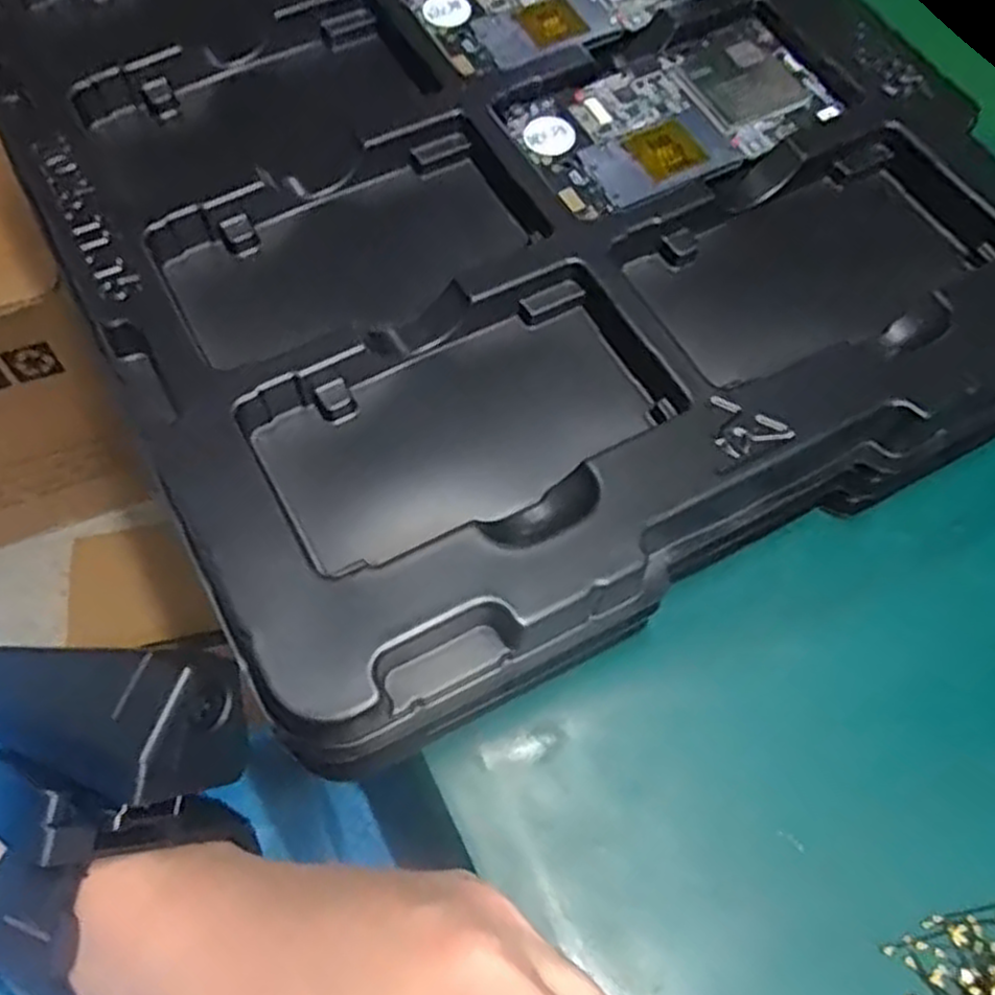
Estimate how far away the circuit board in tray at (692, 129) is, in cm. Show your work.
Edges: (530, 164), (801, 60)
True size ~ 11.6 cm
Size in pixels = sqrt((801 - 530)**2 + (164 - 60)**2) = 290 px
Focal length ~ 800 px
Distance = focal length * true size / size in pixels = 800 * 11.6 / 290 = 32.0 cm
